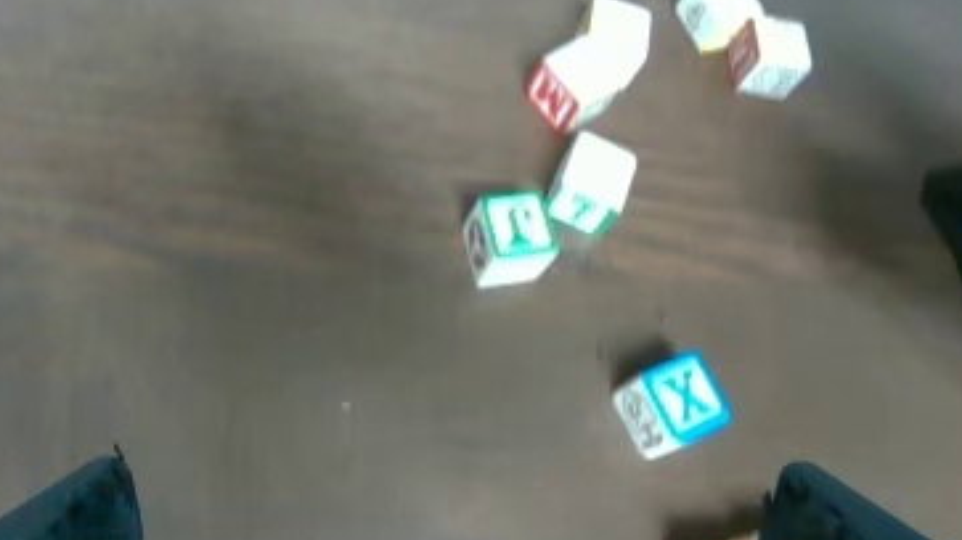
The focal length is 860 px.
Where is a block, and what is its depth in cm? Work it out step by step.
Pixel: (597, 170)
Edge pixels: (575, 226), (610, 140)
Size in the image = √((610 - 575)² + (226 - 140)²) = 93 px
Physical size ≈ 4.2 cm
Distance = focal length × physical size / size in the image = 860 × 4.2 / 93 = 38.8 cm
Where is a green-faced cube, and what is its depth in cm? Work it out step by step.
Pixel: (510, 231)
Edge pixels: (499, 195), (521, 282)
Size in the image = √((521 - 499)² + (282 - 195)²) = 90 px
Physical size ≈ 4.0 cm
Distance = focal length × physical size / size in the image = 860 × 4.0 / 90 = 38.2 cm
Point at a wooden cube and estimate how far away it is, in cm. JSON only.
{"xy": [716, 3], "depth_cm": 45.3}
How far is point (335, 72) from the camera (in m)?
0.41
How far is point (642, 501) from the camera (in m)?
0.35
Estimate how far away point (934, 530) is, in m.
0.38
